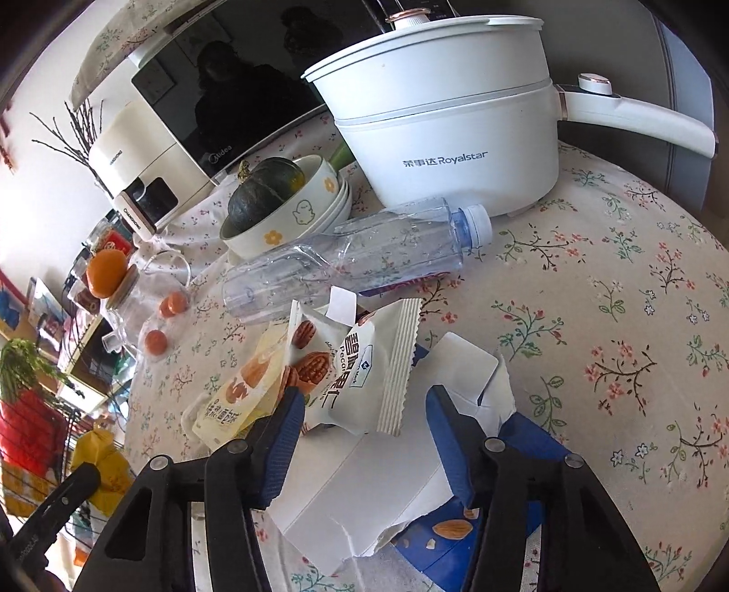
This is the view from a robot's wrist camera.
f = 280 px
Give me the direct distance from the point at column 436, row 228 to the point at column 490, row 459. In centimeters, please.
15.5 centimeters
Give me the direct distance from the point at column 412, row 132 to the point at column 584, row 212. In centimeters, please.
17.3 centimeters
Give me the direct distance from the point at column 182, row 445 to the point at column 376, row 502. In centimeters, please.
24.5 centimeters
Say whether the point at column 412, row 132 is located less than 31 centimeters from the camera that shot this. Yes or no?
Yes
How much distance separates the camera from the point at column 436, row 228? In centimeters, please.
18.3 centimeters
